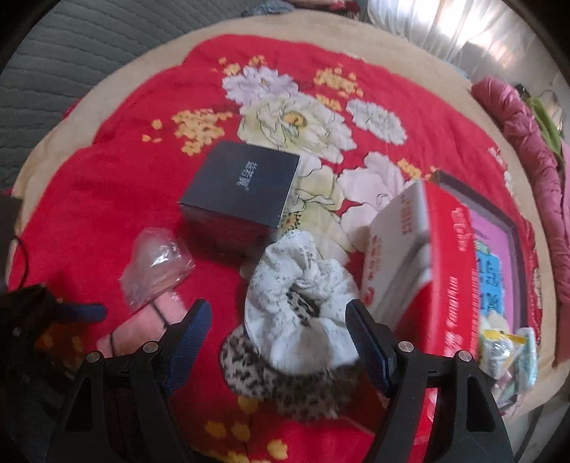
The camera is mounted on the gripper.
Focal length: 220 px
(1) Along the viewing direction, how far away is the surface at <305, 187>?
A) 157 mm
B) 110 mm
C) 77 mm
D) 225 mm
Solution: D)
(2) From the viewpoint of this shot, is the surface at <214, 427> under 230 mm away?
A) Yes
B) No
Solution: A)
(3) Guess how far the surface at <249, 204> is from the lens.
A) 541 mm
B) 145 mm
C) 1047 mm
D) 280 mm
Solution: B)
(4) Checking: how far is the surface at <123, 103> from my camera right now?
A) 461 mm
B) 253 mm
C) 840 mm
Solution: B)
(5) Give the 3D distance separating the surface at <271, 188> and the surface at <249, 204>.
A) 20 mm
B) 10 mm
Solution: A)
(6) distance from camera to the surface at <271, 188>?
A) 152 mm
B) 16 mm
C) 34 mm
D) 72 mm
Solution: A)
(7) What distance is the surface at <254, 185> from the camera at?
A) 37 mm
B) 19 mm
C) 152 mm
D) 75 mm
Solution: C)
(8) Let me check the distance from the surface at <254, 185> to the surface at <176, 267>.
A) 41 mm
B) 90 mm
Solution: B)
